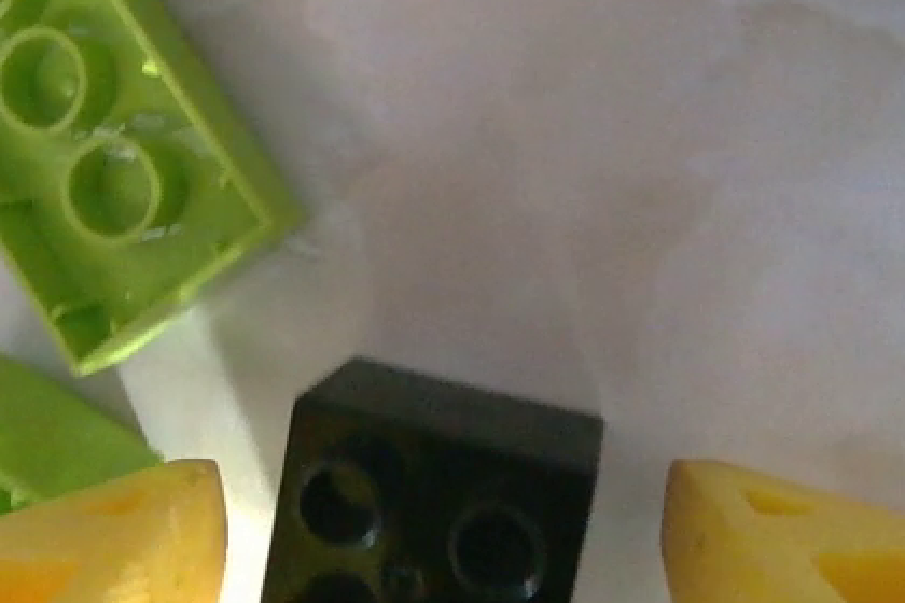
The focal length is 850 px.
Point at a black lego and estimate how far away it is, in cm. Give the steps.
Location: (432, 539)
Opposite edges: (274, 515), (575, 567)
Size in the image = √((575 - 274)² + (567 - 515)²) = 305 px
True size ≈ 3.1 cm
Distance = focal length · true size / size in the image = 850 · 3.1 / 305 = 8.6 cm
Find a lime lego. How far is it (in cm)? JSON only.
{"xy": [54, 87], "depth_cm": 10.4}
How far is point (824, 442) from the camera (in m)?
0.094
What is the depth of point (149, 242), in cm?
10.1
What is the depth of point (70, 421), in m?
0.106
